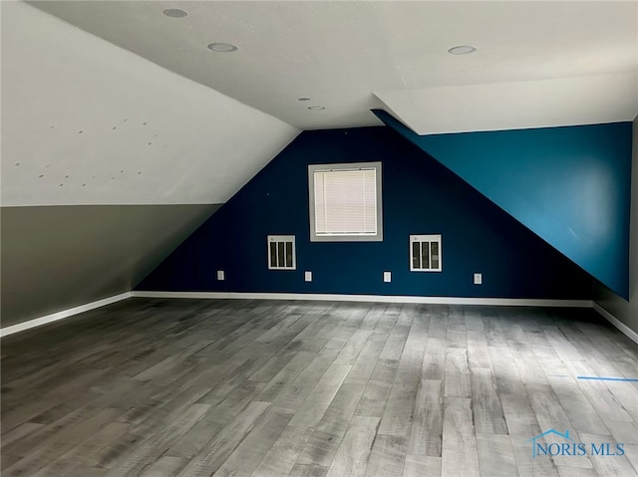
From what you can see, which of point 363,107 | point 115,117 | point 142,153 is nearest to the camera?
point 115,117

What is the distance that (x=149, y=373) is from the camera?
3867mm

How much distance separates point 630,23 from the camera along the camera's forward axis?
2.61 meters

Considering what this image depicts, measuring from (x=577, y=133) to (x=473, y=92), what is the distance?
1.23 m

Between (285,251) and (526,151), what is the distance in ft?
10.0

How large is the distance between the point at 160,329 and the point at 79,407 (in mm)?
1964

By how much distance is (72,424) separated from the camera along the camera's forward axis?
3006 millimetres

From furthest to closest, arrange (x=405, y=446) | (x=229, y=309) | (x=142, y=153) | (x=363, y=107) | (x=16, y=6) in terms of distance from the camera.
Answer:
(x=229, y=309) > (x=363, y=107) > (x=142, y=153) > (x=405, y=446) > (x=16, y=6)

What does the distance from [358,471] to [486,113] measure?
10.3 feet

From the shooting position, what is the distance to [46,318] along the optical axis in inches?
214

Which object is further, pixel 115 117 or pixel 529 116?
pixel 529 116

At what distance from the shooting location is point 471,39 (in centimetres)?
280

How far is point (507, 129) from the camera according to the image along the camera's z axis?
15.7ft

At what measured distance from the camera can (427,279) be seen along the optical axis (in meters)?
6.15

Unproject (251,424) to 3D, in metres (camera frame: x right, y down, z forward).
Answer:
(-0.38, 1.04, 2.96)

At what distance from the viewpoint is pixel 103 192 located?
13.5 feet

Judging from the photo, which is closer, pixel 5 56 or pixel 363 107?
pixel 5 56

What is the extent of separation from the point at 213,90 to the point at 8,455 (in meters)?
2.62

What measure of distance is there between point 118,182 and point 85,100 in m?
1.21

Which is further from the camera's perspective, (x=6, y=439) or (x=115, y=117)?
(x=115, y=117)

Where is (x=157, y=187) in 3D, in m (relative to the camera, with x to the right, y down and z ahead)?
(-1.45, -0.46, 4.76)

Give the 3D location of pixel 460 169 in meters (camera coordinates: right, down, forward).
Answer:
(1.31, -0.64, 4.93)

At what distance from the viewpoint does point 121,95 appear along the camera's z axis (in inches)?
126
